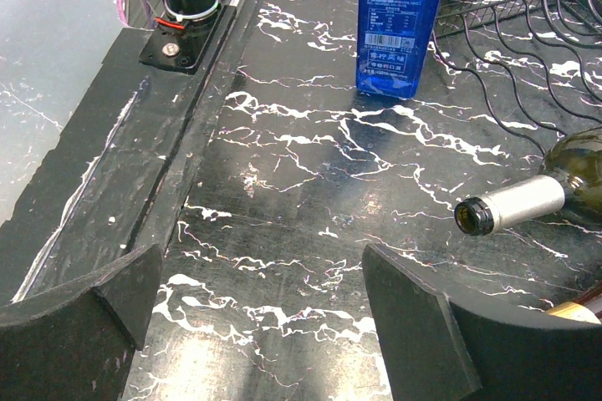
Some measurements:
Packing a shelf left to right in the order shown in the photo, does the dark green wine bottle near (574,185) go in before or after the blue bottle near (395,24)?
After
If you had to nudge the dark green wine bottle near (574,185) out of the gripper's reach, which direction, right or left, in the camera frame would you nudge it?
Right
